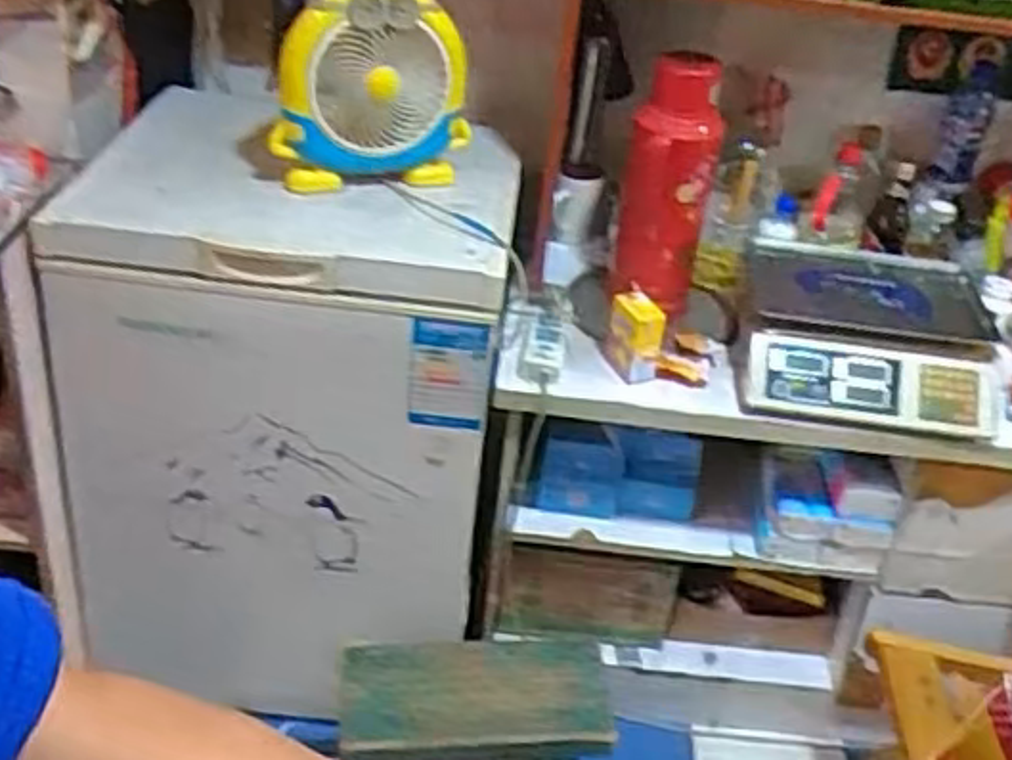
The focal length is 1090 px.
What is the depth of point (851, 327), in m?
1.507
